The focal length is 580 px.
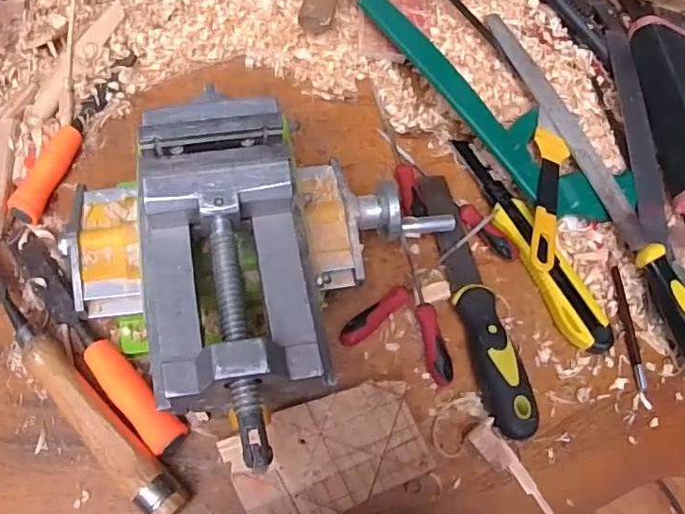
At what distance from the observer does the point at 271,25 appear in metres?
0.47

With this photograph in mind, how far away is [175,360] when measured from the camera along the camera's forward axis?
0.26 m

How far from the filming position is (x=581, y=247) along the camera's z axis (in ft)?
1.39

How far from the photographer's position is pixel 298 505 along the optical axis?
321 mm

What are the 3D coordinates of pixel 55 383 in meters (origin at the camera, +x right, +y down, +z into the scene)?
(-0.170, 0.078, 0.308)

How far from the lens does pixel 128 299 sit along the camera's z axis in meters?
0.33

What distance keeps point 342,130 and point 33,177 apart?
240 mm

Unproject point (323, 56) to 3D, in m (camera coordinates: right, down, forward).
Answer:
(-0.017, -0.167, 0.466)

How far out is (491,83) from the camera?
0.47 meters

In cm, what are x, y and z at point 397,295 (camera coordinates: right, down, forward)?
(3.6, 2.6, 38.5)

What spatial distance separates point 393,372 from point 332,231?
100mm

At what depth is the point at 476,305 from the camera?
0.38m

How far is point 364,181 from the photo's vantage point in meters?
0.43

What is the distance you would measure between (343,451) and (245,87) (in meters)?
0.29

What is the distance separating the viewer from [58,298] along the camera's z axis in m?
0.35
